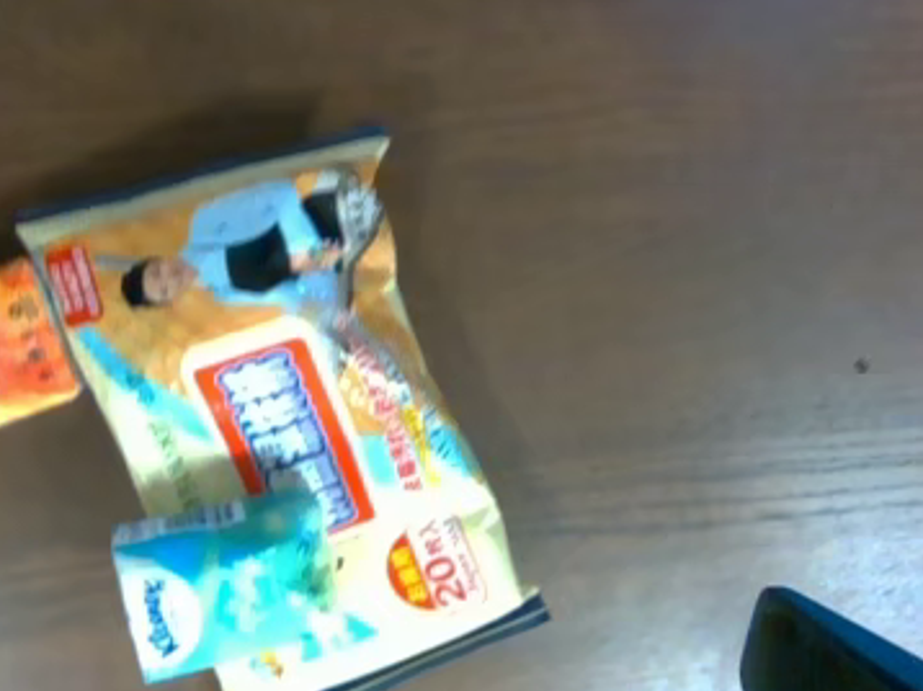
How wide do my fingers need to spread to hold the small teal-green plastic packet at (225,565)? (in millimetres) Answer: About 71 millimetres.
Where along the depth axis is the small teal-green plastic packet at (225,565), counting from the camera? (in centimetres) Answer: About 29 centimetres.
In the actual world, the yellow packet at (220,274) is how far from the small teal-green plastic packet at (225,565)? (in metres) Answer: About 0.10 metres.
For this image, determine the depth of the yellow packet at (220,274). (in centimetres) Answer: About 29 centimetres.
